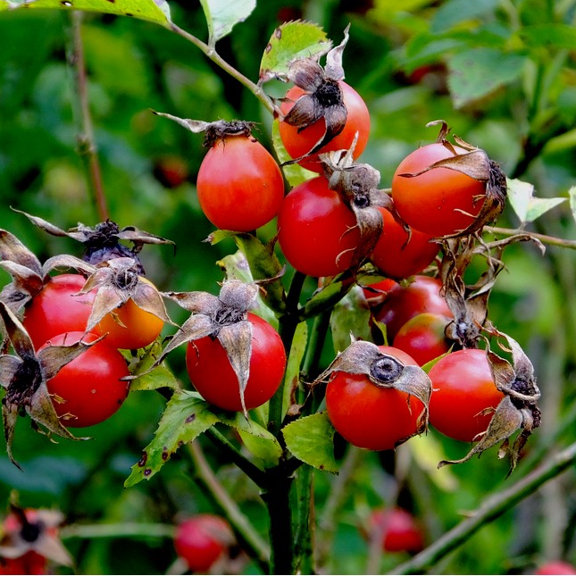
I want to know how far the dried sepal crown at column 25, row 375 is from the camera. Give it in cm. 24.9 centimeters
